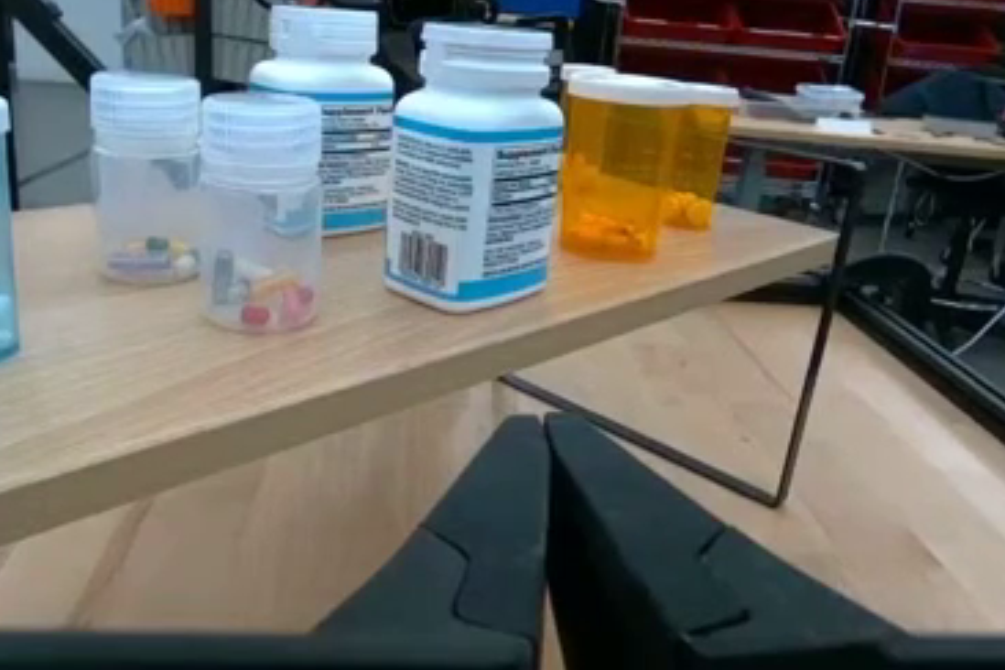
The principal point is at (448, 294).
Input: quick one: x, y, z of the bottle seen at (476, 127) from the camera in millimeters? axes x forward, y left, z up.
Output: [248, -7, 47]
